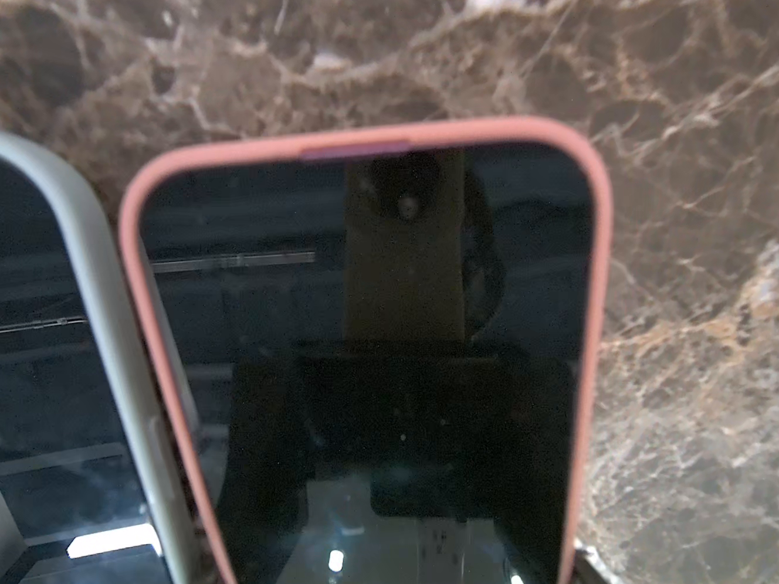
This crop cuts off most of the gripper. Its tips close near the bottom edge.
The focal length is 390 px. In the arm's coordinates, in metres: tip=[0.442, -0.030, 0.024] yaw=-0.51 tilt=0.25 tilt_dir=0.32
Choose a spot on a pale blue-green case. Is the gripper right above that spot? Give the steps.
Pale blue-green case: pixel (91, 244)
Going straight down, the gripper lands at: (387, 541)
Gap right in the picture ≈ -0.049 m
Gap up in the picture ≈ 0.073 m
Picture right, in the arm's axes = (cos(yaw), sin(yaw)) = (cos(-0.51), sin(-0.51)) = (0.873, -0.488)
Picture up, in the arm's axes = (-sin(yaw), cos(yaw)) = (0.488, 0.873)
Move = gap right * picture right + gap up * picture up = -0.049 * (0.873, -0.488) + 0.073 * (0.488, 0.873) = (-0.007, 0.088) m
Goal = tip + move = (0.442, -0.030) + (-0.007, 0.088) = (0.435, 0.058) m
Length of the move = sqrt((-0.007)^2 + 0.088^2) = 0.088 m
Lined up (within 0.02 m)? 0.088 >= 0.02, so no
